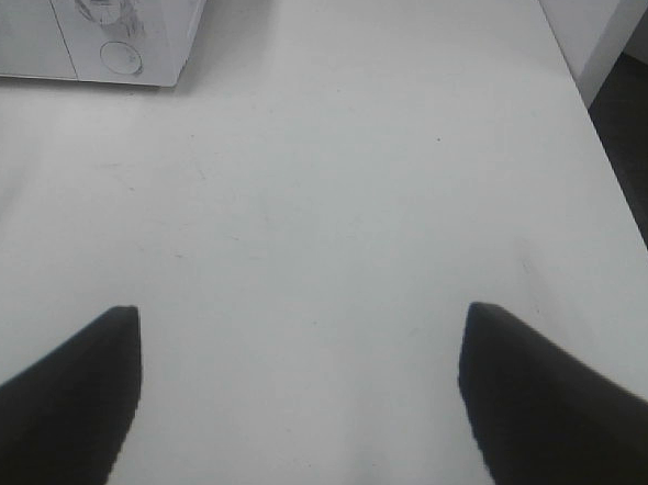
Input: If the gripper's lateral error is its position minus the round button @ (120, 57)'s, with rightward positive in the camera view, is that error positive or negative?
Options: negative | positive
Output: positive
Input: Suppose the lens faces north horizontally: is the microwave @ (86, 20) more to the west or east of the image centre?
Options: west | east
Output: west
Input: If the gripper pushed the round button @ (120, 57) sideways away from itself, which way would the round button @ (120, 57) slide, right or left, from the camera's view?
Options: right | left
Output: left
